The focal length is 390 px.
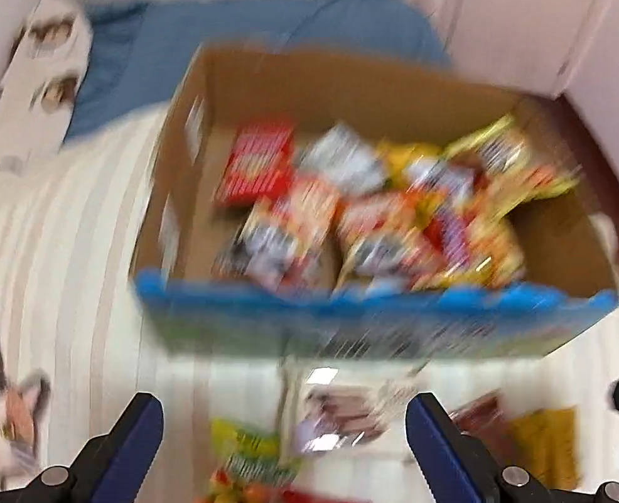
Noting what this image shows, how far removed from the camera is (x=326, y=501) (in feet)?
0.77

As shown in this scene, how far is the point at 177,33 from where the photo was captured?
1.13 meters

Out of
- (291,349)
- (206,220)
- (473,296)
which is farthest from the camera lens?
(206,220)

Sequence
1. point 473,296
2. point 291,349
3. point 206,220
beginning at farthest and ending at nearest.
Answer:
point 206,220 > point 291,349 > point 473,296

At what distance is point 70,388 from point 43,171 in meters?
0.27

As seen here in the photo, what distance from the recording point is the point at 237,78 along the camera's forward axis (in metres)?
0.33

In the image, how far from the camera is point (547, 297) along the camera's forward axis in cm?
18.9

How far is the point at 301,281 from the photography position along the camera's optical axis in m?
0.28

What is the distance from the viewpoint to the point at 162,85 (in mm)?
990

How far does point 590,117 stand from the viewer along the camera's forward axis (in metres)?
1.72

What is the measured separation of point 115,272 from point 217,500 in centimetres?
19.9

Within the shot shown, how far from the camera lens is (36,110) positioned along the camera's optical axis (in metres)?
0.86

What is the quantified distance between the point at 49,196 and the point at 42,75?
96.0 centimetres

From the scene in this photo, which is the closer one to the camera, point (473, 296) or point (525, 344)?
point (473, 296)

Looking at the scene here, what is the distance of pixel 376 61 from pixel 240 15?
1.15 meters

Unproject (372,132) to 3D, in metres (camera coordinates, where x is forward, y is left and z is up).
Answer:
(0.390, -0.067, 0.126)

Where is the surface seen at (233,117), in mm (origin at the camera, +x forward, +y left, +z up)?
(369, 74, 137)

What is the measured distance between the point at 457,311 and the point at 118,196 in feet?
1.01

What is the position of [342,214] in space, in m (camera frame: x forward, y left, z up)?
(0.316, -0.027, 0.031)

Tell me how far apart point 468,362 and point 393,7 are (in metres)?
1.44

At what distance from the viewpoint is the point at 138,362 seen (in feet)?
0.84

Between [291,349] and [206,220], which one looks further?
[206,220]

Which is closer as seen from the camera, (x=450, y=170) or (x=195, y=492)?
(x=195, y=492)
